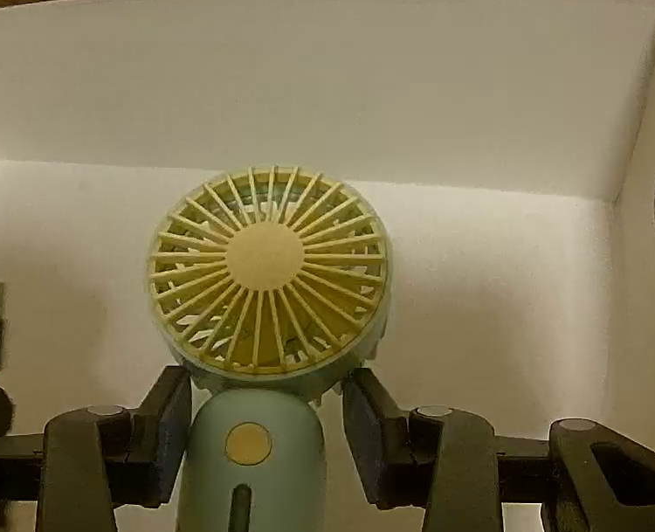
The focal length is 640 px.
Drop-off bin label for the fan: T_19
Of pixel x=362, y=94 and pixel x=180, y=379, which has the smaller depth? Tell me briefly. pixel x=180, y=379
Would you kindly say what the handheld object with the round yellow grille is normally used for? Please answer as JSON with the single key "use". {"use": "blowing air to cool a person"}
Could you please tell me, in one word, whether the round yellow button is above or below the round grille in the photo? Below
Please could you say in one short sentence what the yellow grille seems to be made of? The yellow grille seems to be made of plastic.
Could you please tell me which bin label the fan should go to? Bin label T_19
